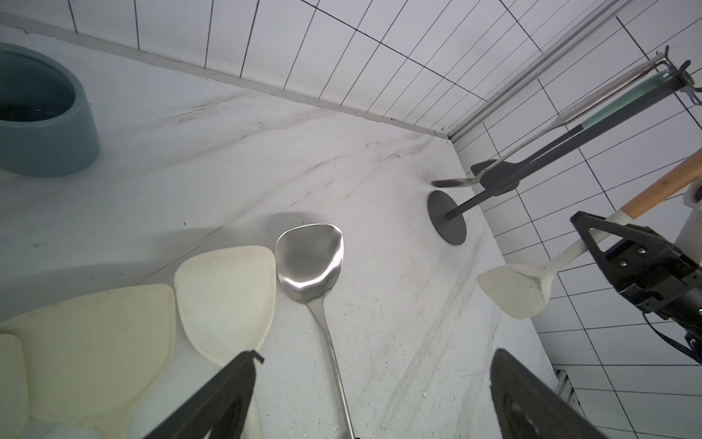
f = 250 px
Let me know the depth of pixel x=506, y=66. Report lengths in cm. Pixel x=506, y=66 lies at roughly 64.7 cm from the camera.
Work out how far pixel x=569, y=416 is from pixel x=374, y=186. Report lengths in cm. As the crow flies, pixel x=569, y=416 to pixel x=374, y=186 is 45.0 cm.
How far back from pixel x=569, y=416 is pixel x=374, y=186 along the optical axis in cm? Along the optical axis, pixel x=374, y=186 lies beyond pixel x=569, y=416 by 43.5 cm.
